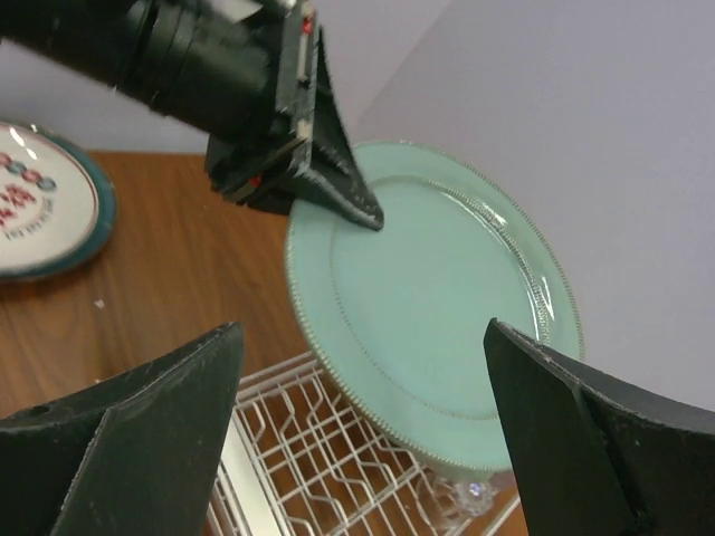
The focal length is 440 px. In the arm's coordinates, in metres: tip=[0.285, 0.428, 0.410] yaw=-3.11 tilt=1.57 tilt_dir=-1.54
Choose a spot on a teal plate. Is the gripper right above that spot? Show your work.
Teal plate: pixel (396, 304)
Where the gripper would land: (135, 518)
Offset right in the picture: about 0.063 m
Offset up in the picture: about 0.072 m
Picture right, in the arm's axes = (cos(yaw), sin(yaw)) = (cos(-3.11), sin(-3.11)) = (-1.000, -0.032)
Picture up, in the arm's axes = (-sin(yaw), cos(yaw)) = (0.032, -1.000)
Move = offset right * picture right + offset up * picture up = 0.063 * (-1.000, -0.032) + 0.072 * (0.032, -1.000) = (-0.061, -0.074) m
New position = tip + move = (0.285, 0.428) + (-0.061, -0.074) = (0.224, 0.354) m
Distance to move = sqrt((-0.061)^2 + (-0.074)^2) = 0.096 m
Lined up (within 0.02 m)? 0.096 >= 0.02, so no
